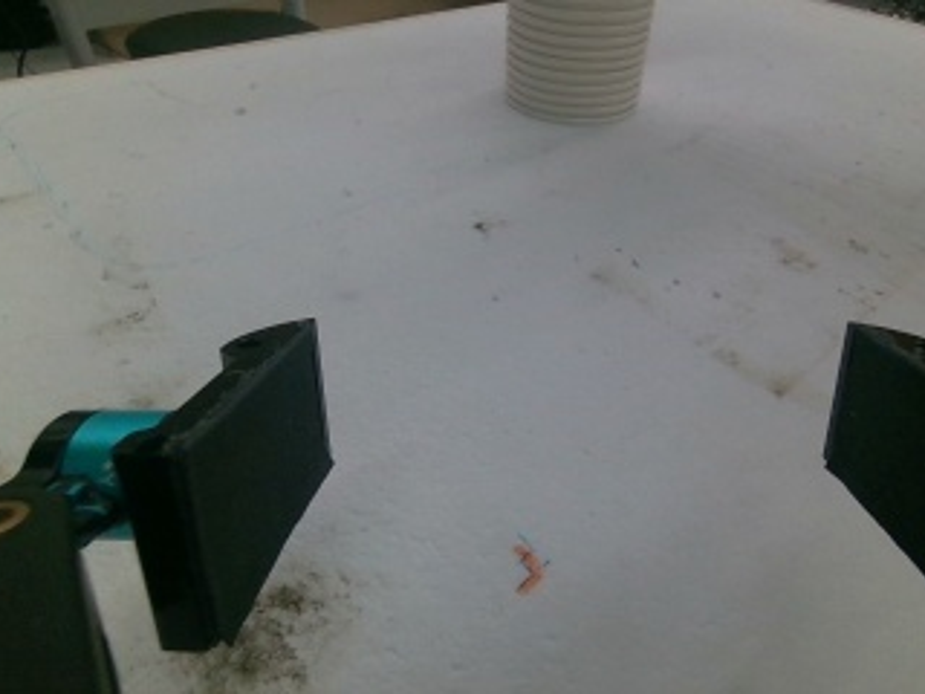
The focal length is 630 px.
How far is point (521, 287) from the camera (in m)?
0.211
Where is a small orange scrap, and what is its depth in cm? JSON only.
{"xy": [536, 568], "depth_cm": 13.5}
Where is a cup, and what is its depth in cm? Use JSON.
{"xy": [576, 39], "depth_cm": 29.0}
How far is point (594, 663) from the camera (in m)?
0.121
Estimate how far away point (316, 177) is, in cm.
26.0
